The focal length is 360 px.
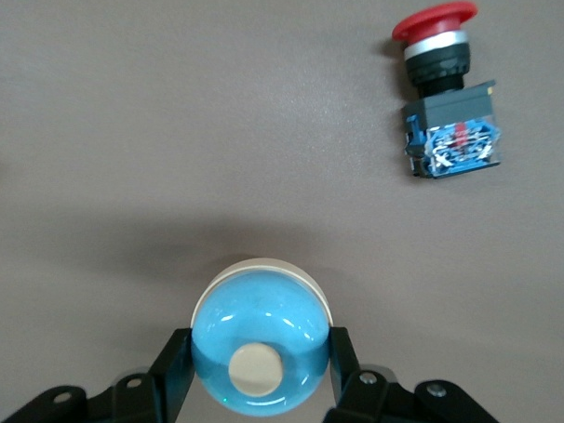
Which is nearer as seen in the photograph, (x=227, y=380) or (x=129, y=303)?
(x=227, y=380)

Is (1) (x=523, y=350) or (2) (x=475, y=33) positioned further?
(1) (x=523, y=350)

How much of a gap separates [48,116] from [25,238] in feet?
0.226

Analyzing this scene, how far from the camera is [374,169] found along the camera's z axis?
0.199 metres

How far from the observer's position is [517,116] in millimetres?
197

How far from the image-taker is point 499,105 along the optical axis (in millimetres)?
197

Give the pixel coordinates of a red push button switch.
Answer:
[441,91]

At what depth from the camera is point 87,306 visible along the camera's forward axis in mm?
205

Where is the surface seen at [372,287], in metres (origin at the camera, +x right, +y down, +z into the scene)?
(0.052, 0.044, 0.207)

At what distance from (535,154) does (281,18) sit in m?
0.160

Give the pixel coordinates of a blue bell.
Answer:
(259, 349)

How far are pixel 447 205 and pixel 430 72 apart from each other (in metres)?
0.074

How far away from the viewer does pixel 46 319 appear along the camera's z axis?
8.09 inches

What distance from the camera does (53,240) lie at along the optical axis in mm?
201

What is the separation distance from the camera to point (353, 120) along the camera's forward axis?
196mm

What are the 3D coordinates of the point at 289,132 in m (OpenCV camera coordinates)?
(0.004, -0.043, 0.196)

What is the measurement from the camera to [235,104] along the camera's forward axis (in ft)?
0.638

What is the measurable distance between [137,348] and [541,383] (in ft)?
0.798
